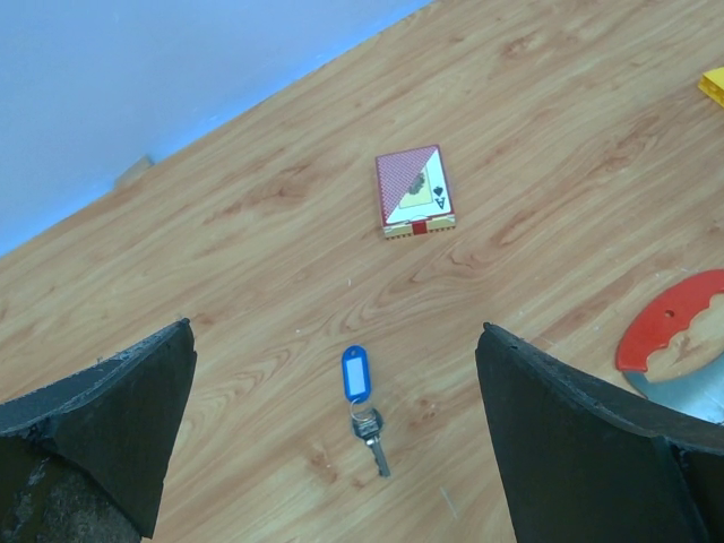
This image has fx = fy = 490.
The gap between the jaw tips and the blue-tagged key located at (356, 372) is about 25.7 cm.
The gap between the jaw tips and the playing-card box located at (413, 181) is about 34.3 cm.
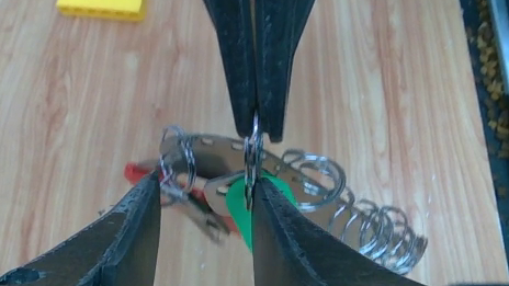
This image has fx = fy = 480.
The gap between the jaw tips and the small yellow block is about 37.0 cm.
